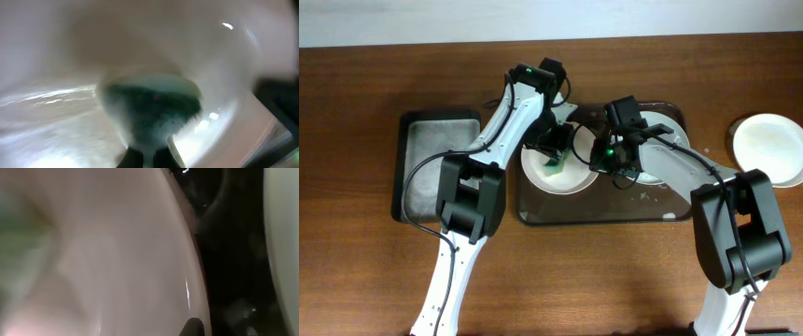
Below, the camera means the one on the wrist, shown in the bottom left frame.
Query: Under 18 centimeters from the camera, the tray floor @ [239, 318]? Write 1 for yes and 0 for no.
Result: 1
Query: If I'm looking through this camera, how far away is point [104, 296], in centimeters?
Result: 11.3 centimeters
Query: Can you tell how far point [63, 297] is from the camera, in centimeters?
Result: 12.1 centimeters
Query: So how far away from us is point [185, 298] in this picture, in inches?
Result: 3.9 inches
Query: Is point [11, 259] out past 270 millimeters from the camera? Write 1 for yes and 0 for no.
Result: 0
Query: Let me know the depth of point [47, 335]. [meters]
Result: 0.129 meters
